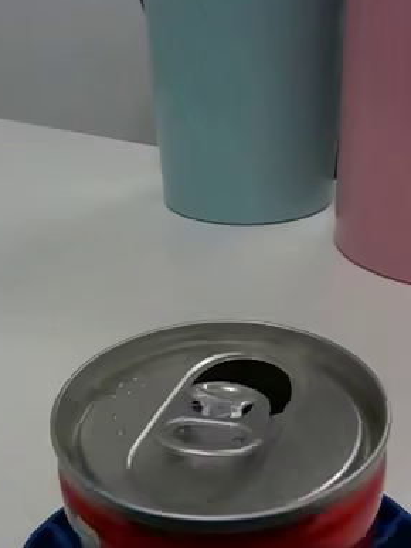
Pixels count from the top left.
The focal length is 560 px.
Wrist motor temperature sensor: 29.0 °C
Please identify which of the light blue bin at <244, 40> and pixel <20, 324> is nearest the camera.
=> pixel <20, 324>
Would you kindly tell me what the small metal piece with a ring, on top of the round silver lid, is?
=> A pull tab
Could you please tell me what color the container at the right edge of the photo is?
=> The container at the right edge is pink.
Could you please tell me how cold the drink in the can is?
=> I'm sorry, but I can't tell the drink's temperature from a photo.
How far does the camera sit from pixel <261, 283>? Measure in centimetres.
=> 35.1
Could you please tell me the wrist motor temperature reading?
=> The wrist motor temperature reading is 29.0 °C.
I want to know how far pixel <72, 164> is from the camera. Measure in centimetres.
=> 62.4
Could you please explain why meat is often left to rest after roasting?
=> Resting helps the meat hold on to its juices when it is sliced.
